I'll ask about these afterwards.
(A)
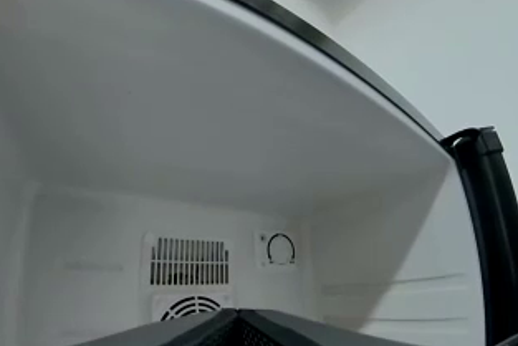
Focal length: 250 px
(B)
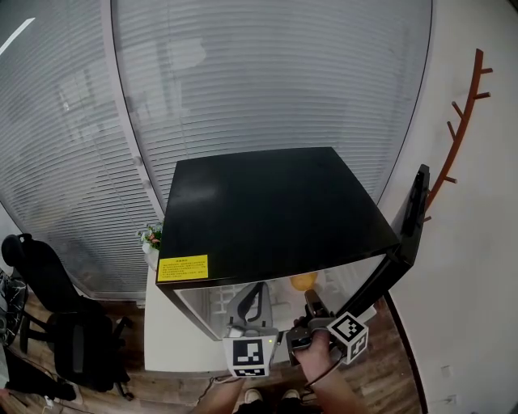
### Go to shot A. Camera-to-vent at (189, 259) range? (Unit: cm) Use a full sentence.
In camera coordinates, the vent at (189, 259) has a depth of 25.3 cm.

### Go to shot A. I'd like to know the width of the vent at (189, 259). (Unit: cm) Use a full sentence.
The estimated width of the vent at (189, 259) is 4.8 cm.

